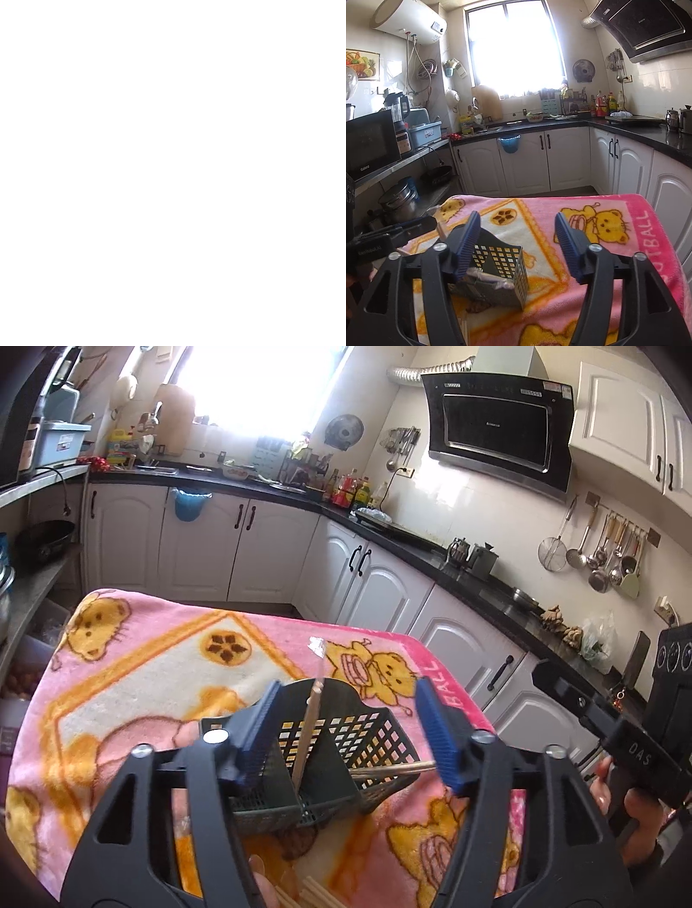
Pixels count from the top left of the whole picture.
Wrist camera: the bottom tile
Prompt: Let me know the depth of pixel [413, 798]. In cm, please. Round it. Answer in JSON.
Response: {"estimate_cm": 29}

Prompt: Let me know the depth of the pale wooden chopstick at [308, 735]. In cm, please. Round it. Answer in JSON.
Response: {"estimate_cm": 18}

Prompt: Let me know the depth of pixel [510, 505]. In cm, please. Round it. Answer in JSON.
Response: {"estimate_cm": 109}

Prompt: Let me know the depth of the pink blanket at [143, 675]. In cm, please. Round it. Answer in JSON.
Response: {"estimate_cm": 29}

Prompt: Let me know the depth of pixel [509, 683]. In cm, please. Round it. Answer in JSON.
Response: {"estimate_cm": 66}

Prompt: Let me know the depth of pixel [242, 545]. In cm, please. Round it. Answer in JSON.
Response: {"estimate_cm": 125}

